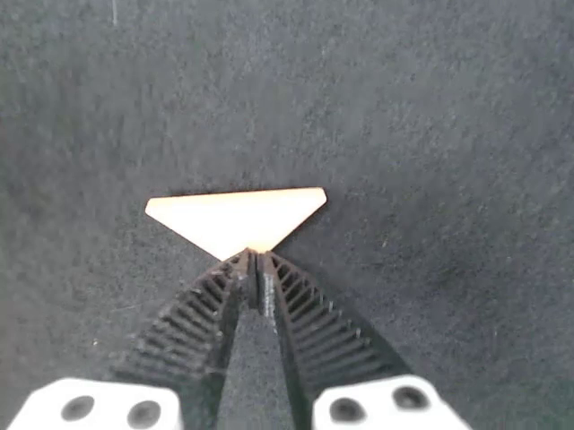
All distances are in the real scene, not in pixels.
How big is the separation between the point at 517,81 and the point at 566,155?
0.085 ft

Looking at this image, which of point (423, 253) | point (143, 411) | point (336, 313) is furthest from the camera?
point (423, 253)

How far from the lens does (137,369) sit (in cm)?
8.2

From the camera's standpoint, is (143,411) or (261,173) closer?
(143,411)

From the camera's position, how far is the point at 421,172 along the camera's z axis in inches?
4.43

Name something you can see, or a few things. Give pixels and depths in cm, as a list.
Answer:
- pale triangle (238, 214): 11.3 cm

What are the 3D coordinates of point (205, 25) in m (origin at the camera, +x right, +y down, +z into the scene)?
(-0.018, -0.044, 0.099)

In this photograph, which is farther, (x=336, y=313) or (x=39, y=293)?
(x=39, y=293)

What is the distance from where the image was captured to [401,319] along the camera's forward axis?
0.427 ft

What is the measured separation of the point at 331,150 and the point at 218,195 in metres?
0.03

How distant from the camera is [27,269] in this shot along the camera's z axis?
12.4cm

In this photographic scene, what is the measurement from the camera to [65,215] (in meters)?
0.12

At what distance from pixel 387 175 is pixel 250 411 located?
0.10 meters

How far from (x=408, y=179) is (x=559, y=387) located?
0.10 meters

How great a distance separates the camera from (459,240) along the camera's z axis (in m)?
0.12

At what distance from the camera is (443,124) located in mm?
108

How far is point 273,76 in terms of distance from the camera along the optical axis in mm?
103

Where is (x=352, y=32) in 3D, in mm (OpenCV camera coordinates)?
(17, -43, 99)
